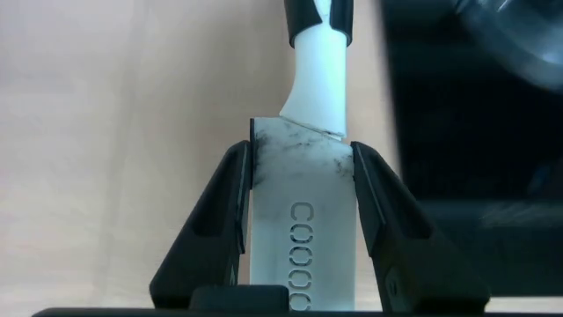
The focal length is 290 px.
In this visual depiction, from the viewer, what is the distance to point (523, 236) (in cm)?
19.7

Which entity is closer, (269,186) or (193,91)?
(269,186)

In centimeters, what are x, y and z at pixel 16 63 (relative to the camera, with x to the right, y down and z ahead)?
(-21.6, -7.6, 23.2)

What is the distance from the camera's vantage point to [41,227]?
0.635ft

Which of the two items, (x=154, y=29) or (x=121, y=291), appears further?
(x=154, y=29)

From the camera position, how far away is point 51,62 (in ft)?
0.766

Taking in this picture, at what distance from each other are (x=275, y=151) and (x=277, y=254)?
0.042 metres

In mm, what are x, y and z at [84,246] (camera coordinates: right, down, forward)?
(-132, 61, 190)

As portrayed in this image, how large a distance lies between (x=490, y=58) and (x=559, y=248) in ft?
0.494

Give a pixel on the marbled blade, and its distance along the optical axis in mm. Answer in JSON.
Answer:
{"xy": [303, 202], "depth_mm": 117}

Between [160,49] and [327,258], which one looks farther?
[160,49]

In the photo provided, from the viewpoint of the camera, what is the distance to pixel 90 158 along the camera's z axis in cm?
20.9

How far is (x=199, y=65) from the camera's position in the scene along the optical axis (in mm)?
235

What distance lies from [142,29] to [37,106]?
4.07 inches

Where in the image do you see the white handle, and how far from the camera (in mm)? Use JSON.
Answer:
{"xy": [321, 79], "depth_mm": 122}

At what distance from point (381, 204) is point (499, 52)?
229 millimetres

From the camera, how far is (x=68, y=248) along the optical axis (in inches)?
7.47

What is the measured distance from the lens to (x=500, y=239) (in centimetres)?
19.7

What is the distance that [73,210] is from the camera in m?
0.197
